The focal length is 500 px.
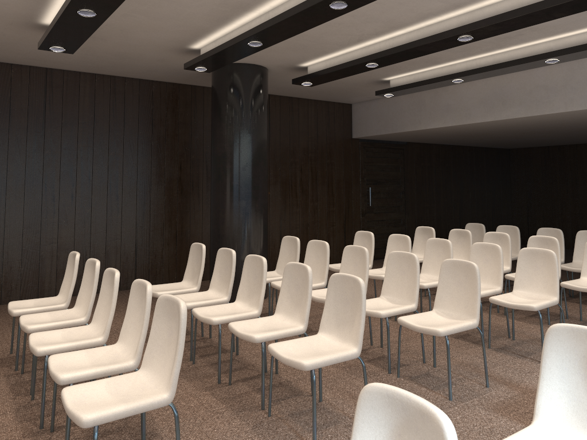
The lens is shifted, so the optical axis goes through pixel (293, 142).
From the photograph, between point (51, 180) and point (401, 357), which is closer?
point (401, 357)

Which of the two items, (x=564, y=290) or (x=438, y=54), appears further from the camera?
(x=438, y=54)

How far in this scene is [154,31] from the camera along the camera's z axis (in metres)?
5.38

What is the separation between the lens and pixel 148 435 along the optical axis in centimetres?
303

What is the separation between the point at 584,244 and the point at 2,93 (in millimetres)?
7963

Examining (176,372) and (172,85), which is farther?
(172,85)

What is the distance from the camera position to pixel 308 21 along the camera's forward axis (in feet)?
14.3

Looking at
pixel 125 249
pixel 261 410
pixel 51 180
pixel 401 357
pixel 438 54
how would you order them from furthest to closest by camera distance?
1. pixel 125 249
2. pixel 51 180
3. pixel 438 54
4. pixel 401 357
5. pixel 261 410

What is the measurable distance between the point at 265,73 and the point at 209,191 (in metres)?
2.36

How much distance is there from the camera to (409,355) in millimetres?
4440

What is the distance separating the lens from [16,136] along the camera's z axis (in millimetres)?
6680

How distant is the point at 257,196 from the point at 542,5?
4054 mm

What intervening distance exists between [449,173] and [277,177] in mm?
4765

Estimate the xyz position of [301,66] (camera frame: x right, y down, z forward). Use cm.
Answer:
(11, -105, 694)

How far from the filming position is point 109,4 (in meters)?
3.94

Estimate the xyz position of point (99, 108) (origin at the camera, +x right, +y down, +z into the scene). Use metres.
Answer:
(-2.83, -0.49, 7.32)

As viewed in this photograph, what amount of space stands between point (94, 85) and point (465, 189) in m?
8.67

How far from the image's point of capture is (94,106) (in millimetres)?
7282

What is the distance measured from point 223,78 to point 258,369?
152 inches

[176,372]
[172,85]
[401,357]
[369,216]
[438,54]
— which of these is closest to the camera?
[176,372]

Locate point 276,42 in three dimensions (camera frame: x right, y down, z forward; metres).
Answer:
(-0.17, -0.99, 5.00)

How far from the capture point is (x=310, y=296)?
3.71 meters

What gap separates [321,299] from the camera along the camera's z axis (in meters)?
4.64
